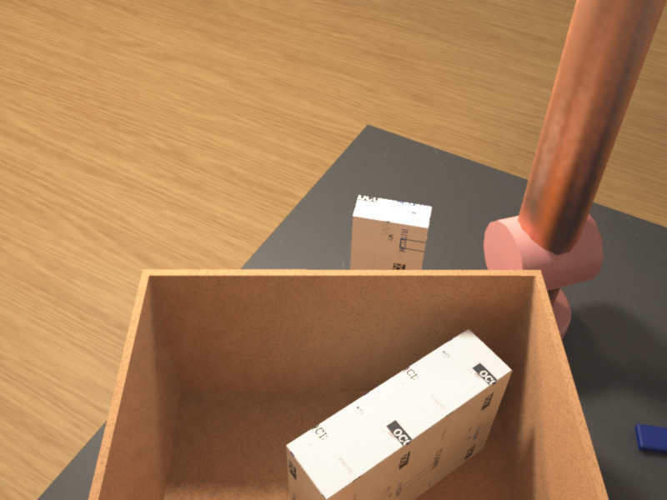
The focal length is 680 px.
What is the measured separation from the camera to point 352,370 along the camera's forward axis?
0.806 m

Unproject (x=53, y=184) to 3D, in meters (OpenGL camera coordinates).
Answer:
(-0.836, 0.196, -2.042)

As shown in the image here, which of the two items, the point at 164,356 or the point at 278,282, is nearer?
the point at 278,282

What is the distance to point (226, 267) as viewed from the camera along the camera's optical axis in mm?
1829

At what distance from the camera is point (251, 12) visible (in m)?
2.781

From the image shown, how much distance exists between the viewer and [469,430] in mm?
712

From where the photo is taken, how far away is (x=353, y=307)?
28.33 inches

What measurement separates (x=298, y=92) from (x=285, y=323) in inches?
69.77

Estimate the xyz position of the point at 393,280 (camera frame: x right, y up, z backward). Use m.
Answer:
(0.060, -0.031, -0.688)

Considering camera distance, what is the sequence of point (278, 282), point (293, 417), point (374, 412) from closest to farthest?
1. point (374, 412)
2. point (278, 282)
3. point (293, 417)

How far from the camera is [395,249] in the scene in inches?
31.95

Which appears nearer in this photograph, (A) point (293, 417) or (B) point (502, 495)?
(B) point (502, 495)

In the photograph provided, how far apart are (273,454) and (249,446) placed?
0.099 ft

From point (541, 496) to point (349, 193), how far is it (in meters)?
0.568

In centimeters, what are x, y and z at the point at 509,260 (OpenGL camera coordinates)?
(20.6, -1.2, -80.0)

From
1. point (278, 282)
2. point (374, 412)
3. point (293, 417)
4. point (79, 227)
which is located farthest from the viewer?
point (79, 227)

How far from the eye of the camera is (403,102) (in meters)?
2.366

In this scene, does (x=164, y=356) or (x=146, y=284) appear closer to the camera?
(x=146, y=284)

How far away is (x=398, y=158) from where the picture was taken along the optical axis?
115.5 centimetres

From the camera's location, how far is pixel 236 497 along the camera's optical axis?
74.7 centimetres

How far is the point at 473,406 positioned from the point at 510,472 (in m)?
0.156

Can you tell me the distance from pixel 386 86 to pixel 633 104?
860 mm

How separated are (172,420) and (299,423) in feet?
0.484
